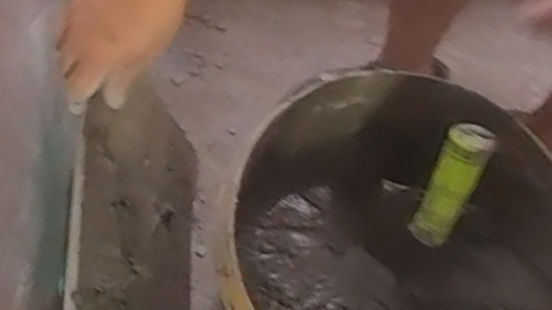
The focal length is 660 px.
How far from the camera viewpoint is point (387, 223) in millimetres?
718

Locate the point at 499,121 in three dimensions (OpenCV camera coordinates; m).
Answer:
(0.218, -0.034, 0.687)

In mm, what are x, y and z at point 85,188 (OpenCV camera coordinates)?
(-159, 28, 536)

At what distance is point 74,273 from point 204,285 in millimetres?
368

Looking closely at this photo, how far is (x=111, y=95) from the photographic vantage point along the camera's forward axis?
0.540 meters

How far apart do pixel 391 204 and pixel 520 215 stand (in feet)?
0.409

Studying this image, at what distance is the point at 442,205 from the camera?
1.956ft

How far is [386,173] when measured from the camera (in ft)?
2.376

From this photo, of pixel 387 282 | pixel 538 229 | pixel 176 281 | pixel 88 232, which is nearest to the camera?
pixel 88 232

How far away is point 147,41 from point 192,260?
0.456 meters

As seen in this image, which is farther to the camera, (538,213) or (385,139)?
(385,139)

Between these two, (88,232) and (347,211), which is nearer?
(88,232)

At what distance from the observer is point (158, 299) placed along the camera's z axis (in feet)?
2.805

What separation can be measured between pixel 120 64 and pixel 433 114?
0.360 m

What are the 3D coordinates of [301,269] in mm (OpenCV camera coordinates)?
(24, 119, 696)

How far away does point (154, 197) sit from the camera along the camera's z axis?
2.352 ft

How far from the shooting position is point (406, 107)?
73.0cm

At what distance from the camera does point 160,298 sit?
2.818ft

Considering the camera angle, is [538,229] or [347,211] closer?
[538,229]

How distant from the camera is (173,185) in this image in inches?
31.73

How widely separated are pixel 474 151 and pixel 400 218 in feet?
0.560

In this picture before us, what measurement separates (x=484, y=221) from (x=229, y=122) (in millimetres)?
407

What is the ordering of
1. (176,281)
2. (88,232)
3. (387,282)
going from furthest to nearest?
1. (176,281)
2. (387,282)
3. (88,232)
